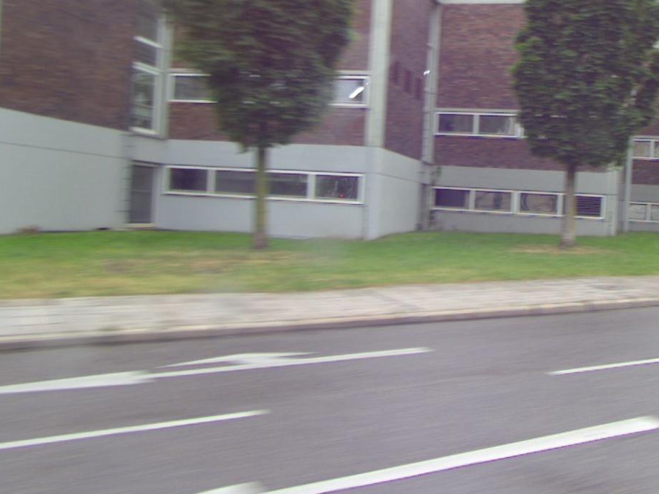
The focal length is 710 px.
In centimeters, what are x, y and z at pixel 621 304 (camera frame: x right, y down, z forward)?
(460, 89, 1076)

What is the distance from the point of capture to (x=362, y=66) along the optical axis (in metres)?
21.1

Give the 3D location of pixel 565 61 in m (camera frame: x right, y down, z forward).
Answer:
(6.33, -4.78, 18.22)

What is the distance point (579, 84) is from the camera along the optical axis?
711 inches

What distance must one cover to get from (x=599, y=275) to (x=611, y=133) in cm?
727

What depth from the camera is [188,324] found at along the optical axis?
8.54 metres

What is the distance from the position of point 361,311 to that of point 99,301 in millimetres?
3266

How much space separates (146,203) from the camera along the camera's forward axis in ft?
77.2

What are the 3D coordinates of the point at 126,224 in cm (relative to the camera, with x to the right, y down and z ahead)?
(-514, -57, 1927)

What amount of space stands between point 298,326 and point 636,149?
2721cm

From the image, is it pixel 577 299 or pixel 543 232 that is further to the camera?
pixel 543 232

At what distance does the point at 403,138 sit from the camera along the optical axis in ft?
79.2

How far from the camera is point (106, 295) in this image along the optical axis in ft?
32.7

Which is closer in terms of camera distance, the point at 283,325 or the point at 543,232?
the point at 283,325

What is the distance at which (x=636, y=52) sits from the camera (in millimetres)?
18227

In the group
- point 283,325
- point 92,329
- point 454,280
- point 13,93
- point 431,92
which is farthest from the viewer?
point 431,92

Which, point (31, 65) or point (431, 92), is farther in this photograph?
point (431, 92)

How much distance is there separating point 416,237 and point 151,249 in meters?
7.88

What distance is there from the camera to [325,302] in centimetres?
984

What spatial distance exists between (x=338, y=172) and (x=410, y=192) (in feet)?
9.73

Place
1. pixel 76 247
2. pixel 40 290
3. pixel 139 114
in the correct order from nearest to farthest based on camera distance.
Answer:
1. pixel 40 290
2. pixel 76 247
3. pixel 139 114

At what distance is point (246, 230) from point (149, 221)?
304 centimetres

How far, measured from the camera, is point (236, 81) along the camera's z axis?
14767mm
